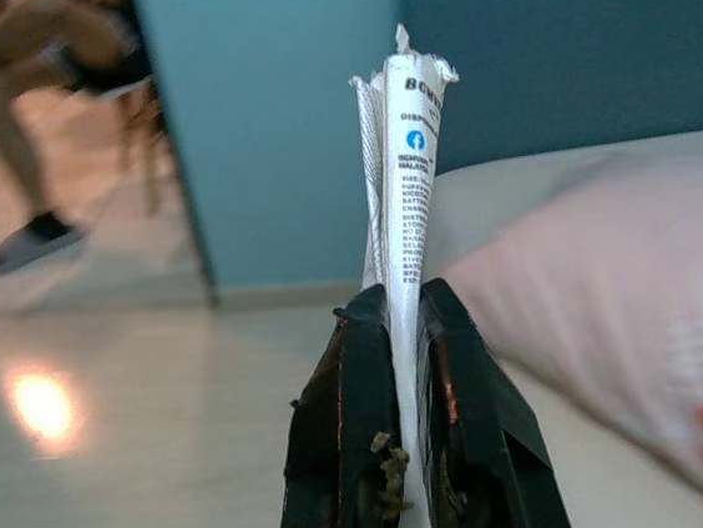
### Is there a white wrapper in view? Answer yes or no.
Yes.

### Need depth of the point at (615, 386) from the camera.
Looks like 386 mm.

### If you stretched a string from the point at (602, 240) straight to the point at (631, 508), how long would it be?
205 mm

